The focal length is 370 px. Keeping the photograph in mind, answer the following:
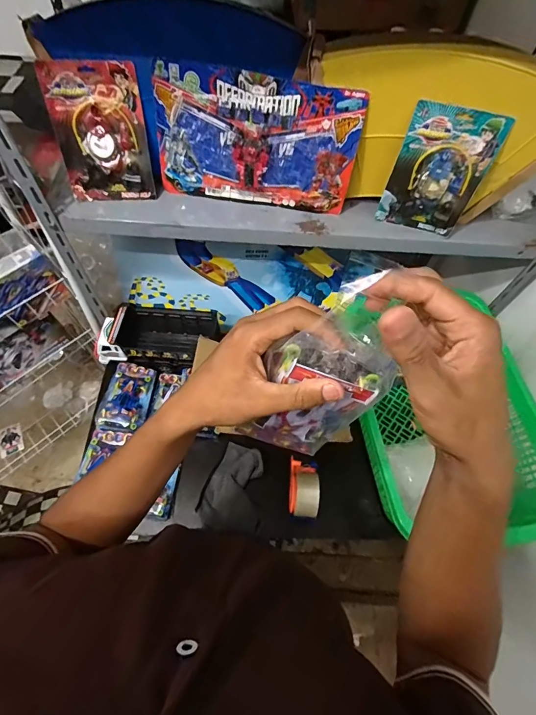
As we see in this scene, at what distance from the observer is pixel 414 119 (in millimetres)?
587

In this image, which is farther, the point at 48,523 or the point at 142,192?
the point at 142,192

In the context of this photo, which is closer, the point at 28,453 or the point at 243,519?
the point at 243,519

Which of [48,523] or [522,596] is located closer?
[48,523]

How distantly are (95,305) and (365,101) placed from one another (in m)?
0.721

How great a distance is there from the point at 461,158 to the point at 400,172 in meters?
0.097

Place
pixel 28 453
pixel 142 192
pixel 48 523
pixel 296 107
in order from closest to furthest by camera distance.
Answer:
pixel 48 523 → pixel 296 107 → pixel 142 192 → pixel 28 453

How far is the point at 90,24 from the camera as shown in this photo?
0.573m

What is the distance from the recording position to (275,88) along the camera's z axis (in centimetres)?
58.6

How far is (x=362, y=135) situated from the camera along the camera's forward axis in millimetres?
621

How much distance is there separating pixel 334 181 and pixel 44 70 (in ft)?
1.622

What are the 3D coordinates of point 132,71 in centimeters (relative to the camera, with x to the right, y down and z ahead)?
(-21.8, -45.8, 59.5)

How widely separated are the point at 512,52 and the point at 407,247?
0.314 meters

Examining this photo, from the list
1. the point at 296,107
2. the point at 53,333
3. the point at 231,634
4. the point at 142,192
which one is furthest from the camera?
the point at 53,333

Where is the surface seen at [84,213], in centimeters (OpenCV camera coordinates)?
(-35.1, -27.6, 71.0)

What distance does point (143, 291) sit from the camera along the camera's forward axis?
40.88 inches

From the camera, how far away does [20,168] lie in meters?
0.601

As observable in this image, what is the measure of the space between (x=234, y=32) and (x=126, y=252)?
543 mm

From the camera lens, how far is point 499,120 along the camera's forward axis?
570 millimetres

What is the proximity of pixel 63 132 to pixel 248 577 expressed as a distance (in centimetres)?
73.3

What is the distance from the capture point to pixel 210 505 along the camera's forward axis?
0.829m

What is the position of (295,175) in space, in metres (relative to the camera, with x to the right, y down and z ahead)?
(0.049, -0.324, 0.662)

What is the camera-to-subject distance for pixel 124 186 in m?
0.697
